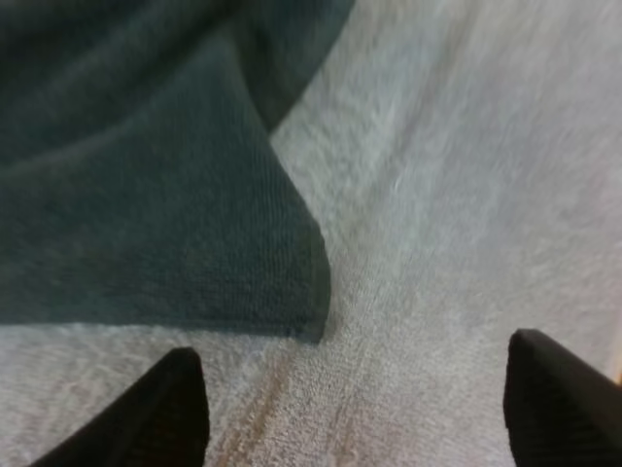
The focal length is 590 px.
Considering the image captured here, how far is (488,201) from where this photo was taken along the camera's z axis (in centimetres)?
27.0

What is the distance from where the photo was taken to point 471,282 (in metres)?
0.260

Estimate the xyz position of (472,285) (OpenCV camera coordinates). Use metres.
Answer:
(0.065, 0.018, 0.260)

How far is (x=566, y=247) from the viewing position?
262 mm

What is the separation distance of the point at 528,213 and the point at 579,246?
0.026 metres

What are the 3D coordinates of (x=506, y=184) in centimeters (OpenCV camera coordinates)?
(8.4, -2.7, 27.2)

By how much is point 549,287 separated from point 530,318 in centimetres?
1.6

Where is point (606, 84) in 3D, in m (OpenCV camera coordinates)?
(0.138, -0.078, 0.290)

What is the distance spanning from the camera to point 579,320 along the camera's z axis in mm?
254

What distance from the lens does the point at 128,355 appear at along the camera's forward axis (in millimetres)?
214

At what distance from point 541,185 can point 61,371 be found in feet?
0.716

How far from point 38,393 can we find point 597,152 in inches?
10.26

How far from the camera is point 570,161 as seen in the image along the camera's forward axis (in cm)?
27.4

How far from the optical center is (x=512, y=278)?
0.260 m

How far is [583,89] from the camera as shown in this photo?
287mm

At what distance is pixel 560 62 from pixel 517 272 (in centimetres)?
11.1

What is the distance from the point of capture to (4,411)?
0.228m
